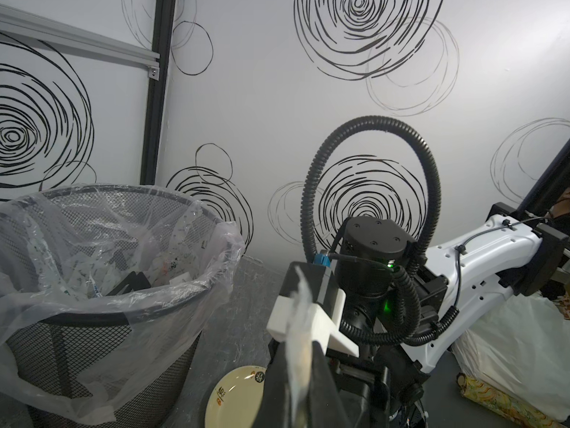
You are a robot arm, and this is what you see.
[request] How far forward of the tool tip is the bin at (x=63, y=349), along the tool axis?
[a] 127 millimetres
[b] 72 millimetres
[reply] b
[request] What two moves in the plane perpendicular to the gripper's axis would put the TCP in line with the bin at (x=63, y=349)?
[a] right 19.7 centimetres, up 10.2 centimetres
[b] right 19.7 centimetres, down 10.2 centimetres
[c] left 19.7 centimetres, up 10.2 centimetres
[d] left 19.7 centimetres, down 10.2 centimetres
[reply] d
